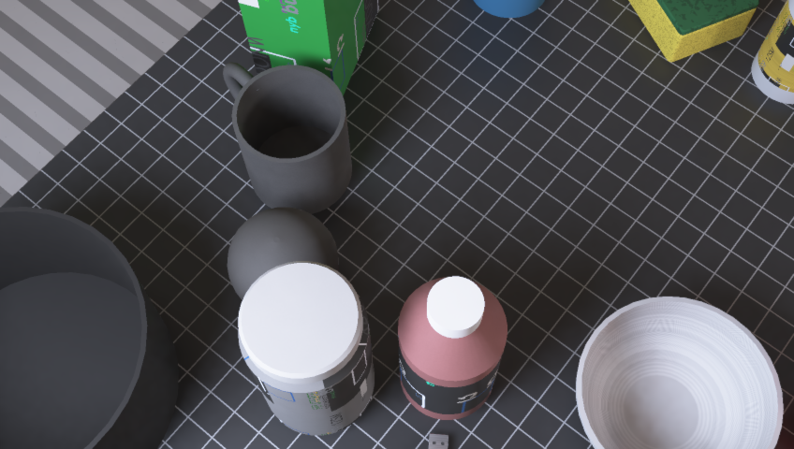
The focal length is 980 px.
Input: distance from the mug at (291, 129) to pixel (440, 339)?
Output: 9.6 inches.
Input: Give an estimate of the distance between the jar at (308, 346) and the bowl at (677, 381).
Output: 10.1 inches.
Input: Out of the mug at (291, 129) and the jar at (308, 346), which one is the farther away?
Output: The mug.
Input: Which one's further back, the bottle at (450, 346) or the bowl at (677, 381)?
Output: The bowl.
